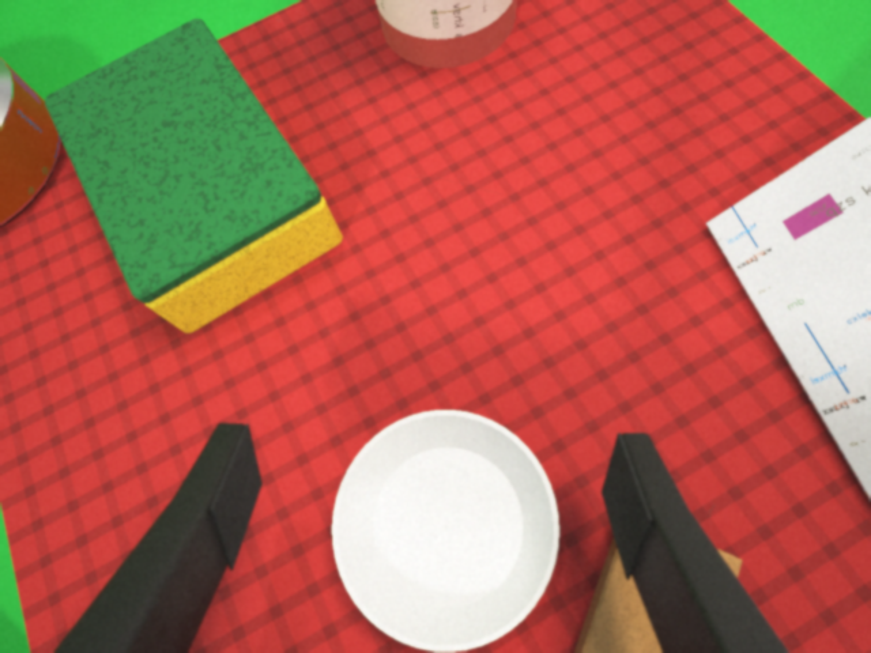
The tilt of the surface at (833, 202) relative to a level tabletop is 44 degrees.
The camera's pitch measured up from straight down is 23 degrees.
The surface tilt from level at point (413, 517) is 0 degrees.
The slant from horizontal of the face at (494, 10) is 90 degrees.
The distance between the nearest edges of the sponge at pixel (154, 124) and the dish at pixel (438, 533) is 7.5 cm.
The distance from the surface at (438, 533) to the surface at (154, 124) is 17.5 cm.
